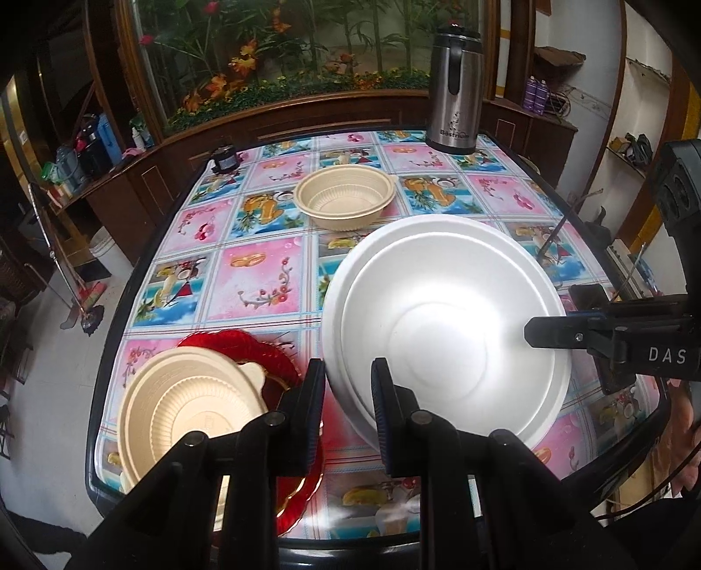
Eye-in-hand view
Prompt: Who's closer to the camera, the red plate at column 258, row 350 or the tan bowl at column 189, row 411? Use a full sentence.
Response: When the red plate at column 258, row 350 and the tan bowl at column 189, row 411 are compared by distance to the camera, the closer is the tan bowl.

Prompt: Who's closer to the camera, the white plate at column 446, row 324 or the steel flask at column 453, row 87? Use a full sentence.
Response: When the white plate at column 446, row 324 and the steel flask at column 453, row 87 are compared by distance to the camera, the closer is the white plate.

Prompt: Who's closer to the camera, the table at column 258, row 280 or the spot at pixel column 567, row 323? Use a full sentence.
Response: When the table at column 258, row 280 and the spot at pixel column 567, row 323 are compared by distance to the camera, the closer is the spot at pixel column 567, row 323.

Prompt: Who's closer to the camera, the spot at pixel column 559, row 150 or the spot at pixel column 356, row 499? Use a full sentence.
Response: When the spot at pixel column 559, row 150 and the spot at pixel column 356, row 499 are compared by distance to the camera, the closer is the spot at pixel column 356, row 499.

Prompt: Who's closer to the camera, the spot at pixel column 417, row 521 or the spot at pixel column 342, row 339? Use a full sentence.
Response: When the spot at pixel column 417, row 521 and the spot at pixel column 342, row 339 are compared by distance to the camera, the closer is the spot at pixel column 342, row 339.

